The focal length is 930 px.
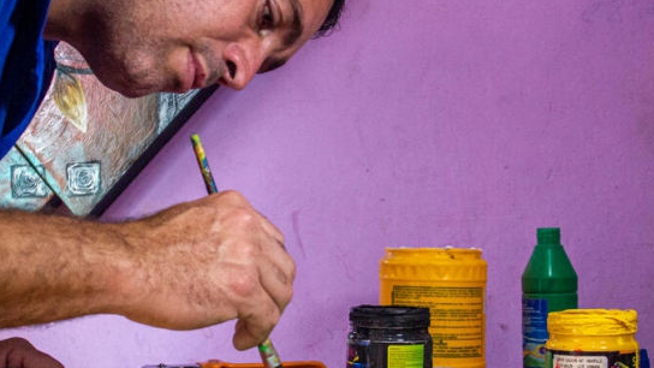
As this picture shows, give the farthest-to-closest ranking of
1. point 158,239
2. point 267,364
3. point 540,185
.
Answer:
point 540,185
point 267,364
point 158,239

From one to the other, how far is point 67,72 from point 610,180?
3.48 ft

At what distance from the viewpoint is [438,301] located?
142cm

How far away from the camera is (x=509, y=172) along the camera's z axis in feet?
5.81

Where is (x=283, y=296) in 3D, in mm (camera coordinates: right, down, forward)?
(-46, 117, 971)

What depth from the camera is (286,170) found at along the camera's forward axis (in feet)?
6.09

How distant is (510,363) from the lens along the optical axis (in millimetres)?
1778

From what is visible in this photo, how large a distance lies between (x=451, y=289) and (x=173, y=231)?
627 mm

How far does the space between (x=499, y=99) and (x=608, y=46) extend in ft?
0.70

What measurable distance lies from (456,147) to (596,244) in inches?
12.2

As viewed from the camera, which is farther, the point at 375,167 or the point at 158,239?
the point at 375,167

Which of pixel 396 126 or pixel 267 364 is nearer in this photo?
pixel 267 364

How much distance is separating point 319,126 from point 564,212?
1.61ft

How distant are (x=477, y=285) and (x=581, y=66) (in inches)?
21.1

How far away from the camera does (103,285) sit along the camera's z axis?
803 mm

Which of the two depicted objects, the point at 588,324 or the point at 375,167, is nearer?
the point at 588,324

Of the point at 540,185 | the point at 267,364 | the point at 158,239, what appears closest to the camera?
the point at 158,239

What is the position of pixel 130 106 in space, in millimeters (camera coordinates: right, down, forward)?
(-388, -153, 1823)

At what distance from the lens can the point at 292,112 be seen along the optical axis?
1.86m

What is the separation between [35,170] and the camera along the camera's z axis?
73.0 inches

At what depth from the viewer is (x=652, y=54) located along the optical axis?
1734 mm

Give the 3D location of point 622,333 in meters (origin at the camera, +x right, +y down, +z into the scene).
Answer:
(0.35, 0.18, 1.14)

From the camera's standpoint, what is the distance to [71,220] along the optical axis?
0.83 m
